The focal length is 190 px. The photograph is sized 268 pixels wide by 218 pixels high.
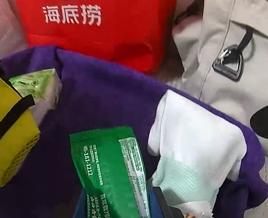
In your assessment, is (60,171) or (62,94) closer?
(60,171)

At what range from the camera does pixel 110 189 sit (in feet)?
0.382

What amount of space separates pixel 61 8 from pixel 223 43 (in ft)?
0.661

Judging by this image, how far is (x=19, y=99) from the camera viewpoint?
0.437 ft

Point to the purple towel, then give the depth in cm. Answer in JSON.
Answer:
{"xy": [113, 95], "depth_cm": 22.9}

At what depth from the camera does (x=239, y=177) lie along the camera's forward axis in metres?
0.142

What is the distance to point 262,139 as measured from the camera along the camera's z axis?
0.575 ft

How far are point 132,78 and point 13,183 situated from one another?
17.3 centimetres

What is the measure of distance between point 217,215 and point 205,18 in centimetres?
20.7

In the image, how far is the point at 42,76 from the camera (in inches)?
8.35

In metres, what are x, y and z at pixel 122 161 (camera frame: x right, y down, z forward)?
(-0.008, 0.038, 0.133)

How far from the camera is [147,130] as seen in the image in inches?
7.76

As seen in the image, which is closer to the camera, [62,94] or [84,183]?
[84,183]

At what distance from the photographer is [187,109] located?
4.77 inches

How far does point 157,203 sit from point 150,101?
13.7 centimetres

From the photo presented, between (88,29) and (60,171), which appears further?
(88,29)

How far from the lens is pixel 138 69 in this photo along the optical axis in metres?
0.244

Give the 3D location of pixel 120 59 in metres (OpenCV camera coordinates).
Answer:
(-0.017, -0.066, 0.242)
